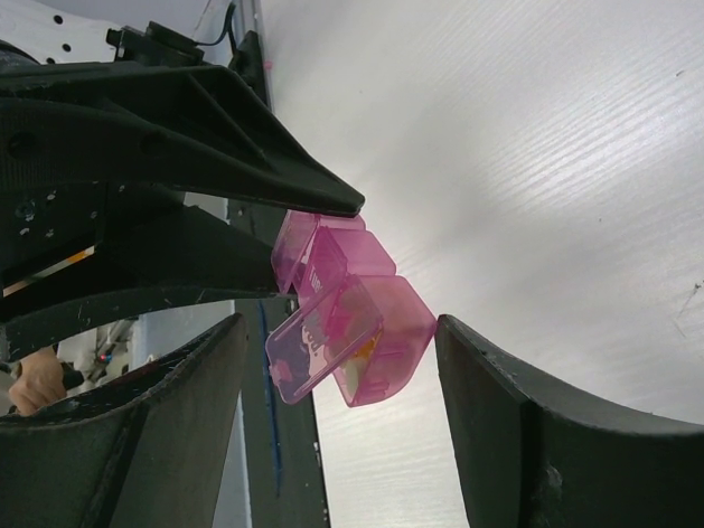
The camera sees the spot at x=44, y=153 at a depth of 11.0 cm.
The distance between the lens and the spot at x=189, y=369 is 9.6 cm.
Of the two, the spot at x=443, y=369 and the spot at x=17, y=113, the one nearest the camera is the spot at x=17, y=113.
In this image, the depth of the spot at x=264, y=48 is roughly 52.0 cm.
